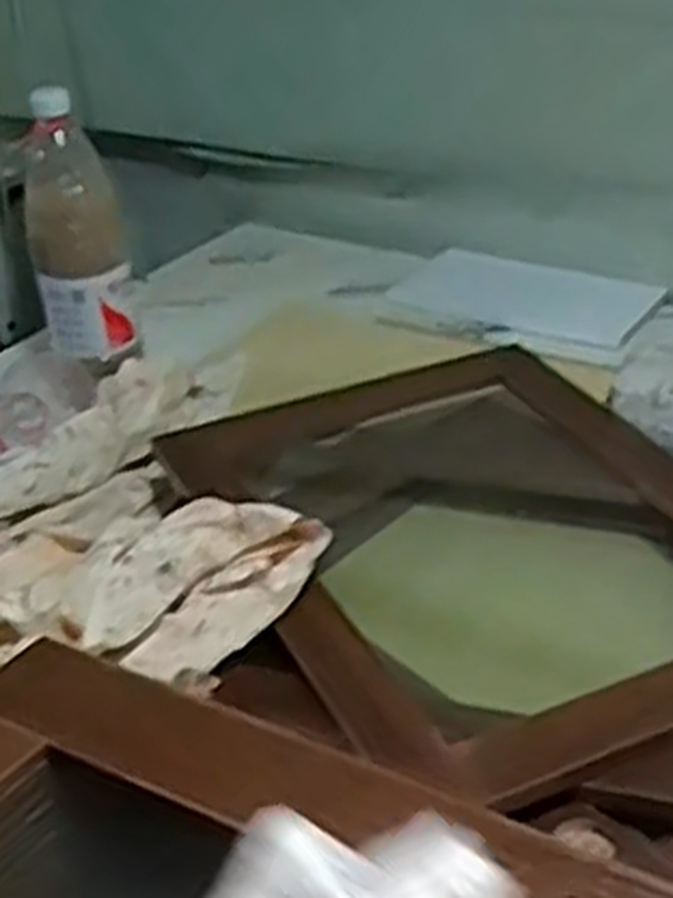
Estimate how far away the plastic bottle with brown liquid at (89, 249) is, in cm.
118.7
